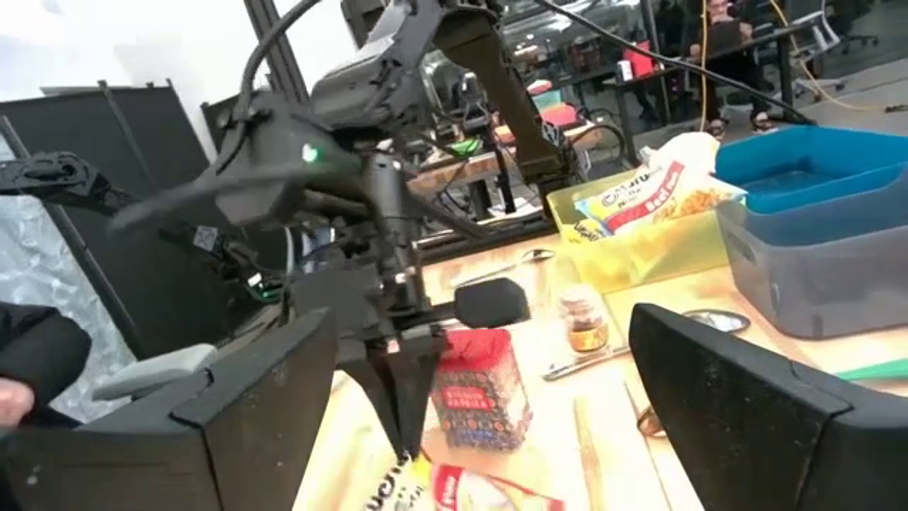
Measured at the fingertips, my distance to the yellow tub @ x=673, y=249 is 17.4 inches.
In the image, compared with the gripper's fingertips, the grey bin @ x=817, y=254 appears higher.
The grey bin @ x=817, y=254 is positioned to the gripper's right.
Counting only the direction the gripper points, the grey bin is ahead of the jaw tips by 8.3 inches.
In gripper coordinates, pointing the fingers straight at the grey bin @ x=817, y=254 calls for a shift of 9.9 inches to the right and 2.4 inches down.
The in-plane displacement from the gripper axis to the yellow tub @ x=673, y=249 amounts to 8.8 inches to the right and 4.4 inches down.
